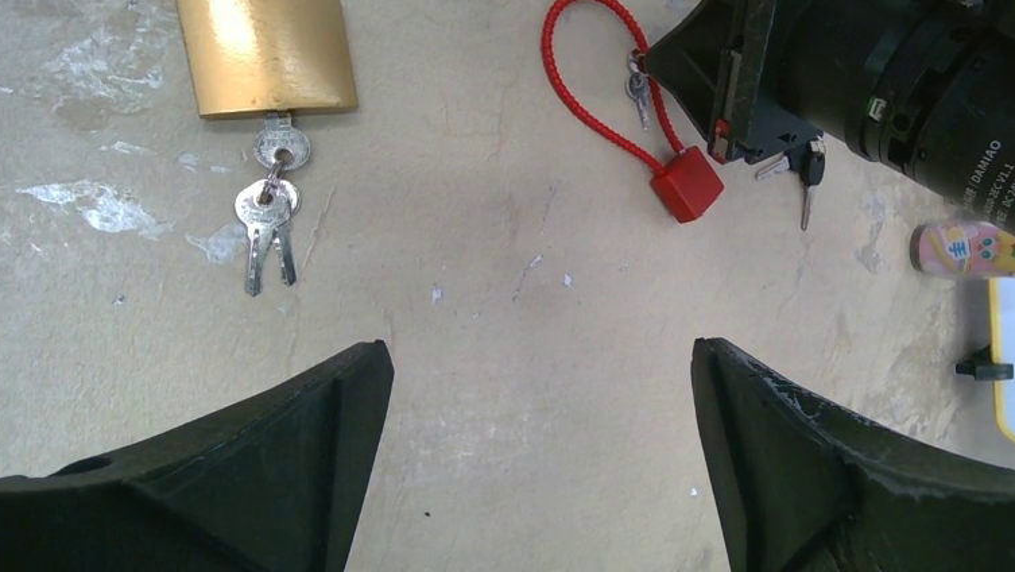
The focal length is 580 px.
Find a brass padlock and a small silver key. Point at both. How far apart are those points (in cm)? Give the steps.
Brass padlock: pixel (264, 35), depth ≈ 21.4 cm
Small silver key: pixel (281, 140), depth ≈ 22.5 cm
Difference in the image plane ≈ 3.7 cm
Depth difference = 22.5 - 21.4 = 1.1 cm
Distance = √(difference in the image plane² + depth difference²) = √(3.7² + 1.1²) = 3.9 cm
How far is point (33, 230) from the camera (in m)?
0.195
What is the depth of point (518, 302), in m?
0.292
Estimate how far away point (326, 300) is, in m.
0.245
